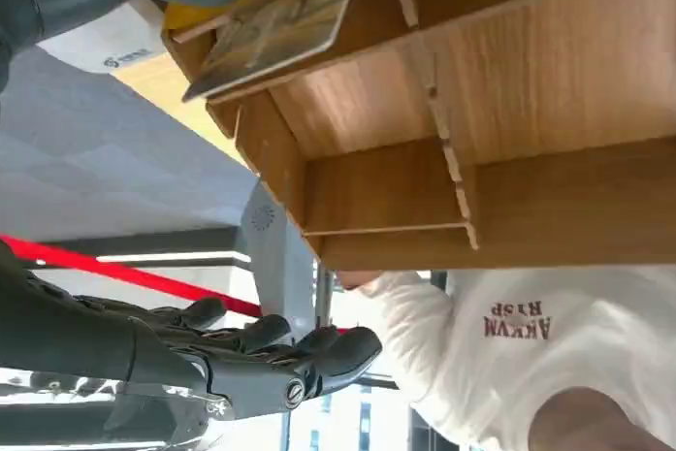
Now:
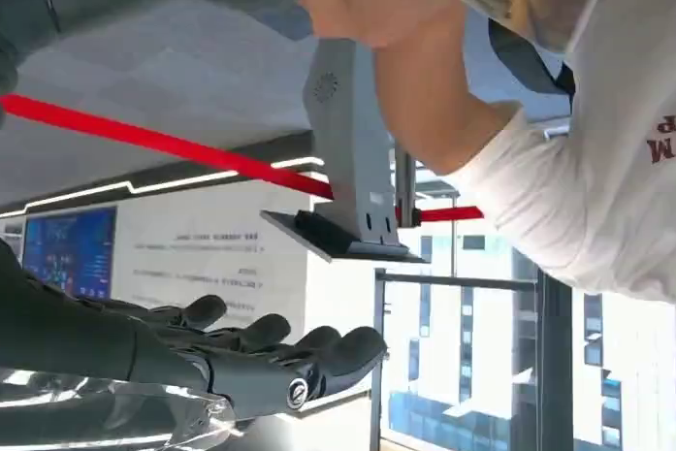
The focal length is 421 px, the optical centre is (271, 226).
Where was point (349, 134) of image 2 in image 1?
[281, 261]
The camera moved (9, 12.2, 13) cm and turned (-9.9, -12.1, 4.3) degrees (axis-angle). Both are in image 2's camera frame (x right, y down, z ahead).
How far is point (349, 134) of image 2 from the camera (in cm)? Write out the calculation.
In image 1: (281, 261)
Lens distortion: small
Without the rotation = (281, 261) rotated by (9.9, 12.1, -4.3) degrees = (372, 184)
Shift in y = 184 - 134 = 50 px
Pixels from centre = 184 - 226 = -42 px
Depth = (focal length * move down - pixels from centre * move ahead) / shift = (421 * 12.2 - (-42) * 13) / 50 = (5136.2 - (-546)) / 50 = 5682.2 / 50 = 113.6 cm
